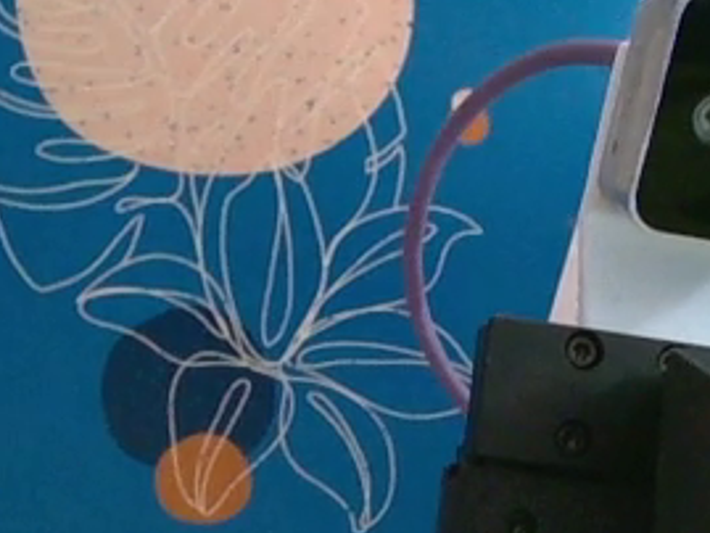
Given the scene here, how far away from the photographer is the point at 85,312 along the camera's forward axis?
25.75 inches

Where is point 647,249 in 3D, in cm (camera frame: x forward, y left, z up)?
(18.1, -5.1, 0.3)

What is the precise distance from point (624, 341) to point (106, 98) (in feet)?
1.73

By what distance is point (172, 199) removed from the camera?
25.69 inches

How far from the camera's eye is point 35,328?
653 millimetres

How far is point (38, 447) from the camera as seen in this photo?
0.66 m

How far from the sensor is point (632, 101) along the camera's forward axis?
177 millimetres

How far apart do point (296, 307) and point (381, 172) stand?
10.0 centimetres

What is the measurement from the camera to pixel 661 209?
0.17 m

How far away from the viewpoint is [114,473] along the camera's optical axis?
0.66m

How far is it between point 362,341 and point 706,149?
50.0 cm

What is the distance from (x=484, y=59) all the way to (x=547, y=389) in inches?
20.18

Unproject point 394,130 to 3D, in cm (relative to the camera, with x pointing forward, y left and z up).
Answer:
(65.7, -2.5, 8.3)

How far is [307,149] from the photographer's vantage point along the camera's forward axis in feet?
2.15

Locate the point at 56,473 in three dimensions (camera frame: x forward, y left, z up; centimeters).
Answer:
(65.9, 19.1, -13.3)

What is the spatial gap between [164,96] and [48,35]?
77mm

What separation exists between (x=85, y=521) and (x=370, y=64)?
342 millimetres

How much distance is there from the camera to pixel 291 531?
67.0 centimetres
